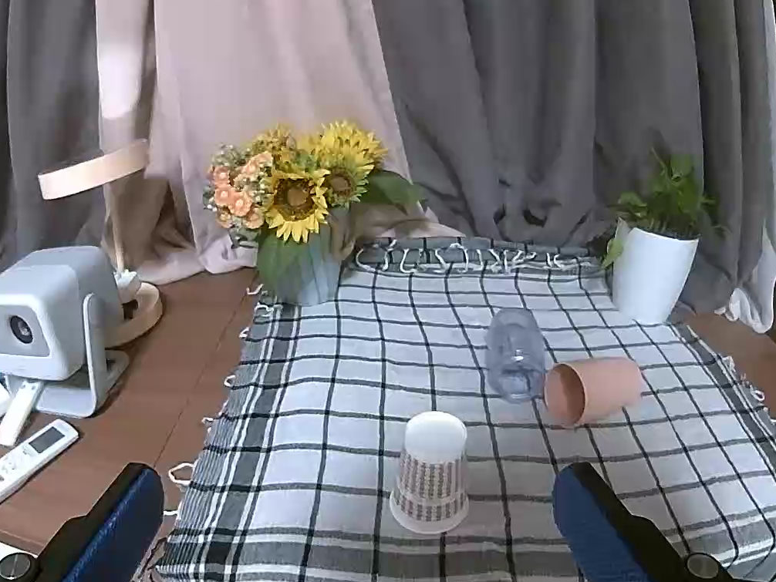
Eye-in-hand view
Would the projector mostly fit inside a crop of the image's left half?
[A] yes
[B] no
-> A
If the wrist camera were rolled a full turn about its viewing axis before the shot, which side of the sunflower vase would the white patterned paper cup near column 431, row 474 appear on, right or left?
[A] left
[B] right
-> B
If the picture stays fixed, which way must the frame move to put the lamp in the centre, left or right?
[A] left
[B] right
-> A
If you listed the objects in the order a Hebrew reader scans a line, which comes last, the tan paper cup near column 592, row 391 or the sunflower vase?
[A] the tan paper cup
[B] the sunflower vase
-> B
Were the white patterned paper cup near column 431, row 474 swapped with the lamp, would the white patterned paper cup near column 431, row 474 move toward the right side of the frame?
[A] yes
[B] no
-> B
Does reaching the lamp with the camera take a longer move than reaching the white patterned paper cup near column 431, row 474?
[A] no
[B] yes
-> B
